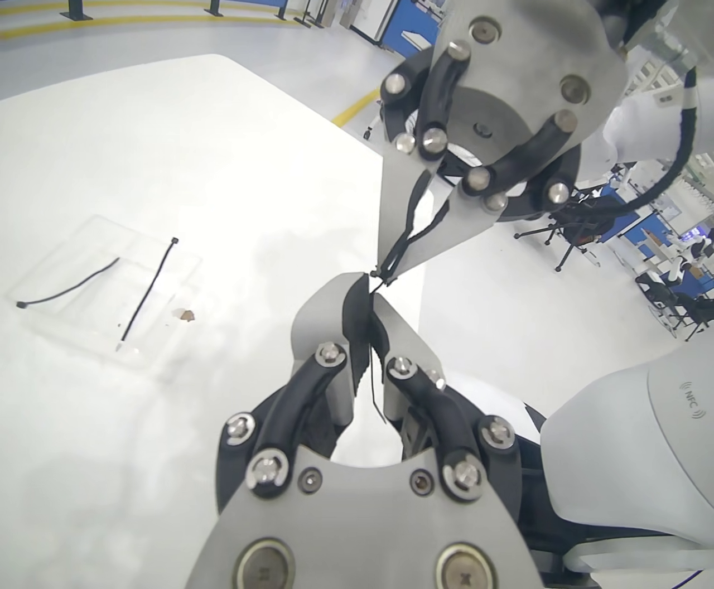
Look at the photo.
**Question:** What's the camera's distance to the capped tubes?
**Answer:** no capped tubes in view

